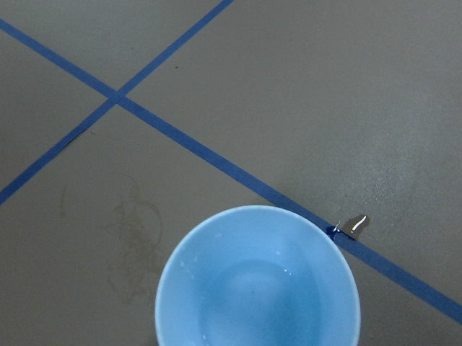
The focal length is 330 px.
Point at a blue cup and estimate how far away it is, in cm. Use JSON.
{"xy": [255, 277], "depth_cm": 19.8}
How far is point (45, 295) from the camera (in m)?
0.21
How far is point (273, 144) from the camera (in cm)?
25.8
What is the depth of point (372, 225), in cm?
22.2
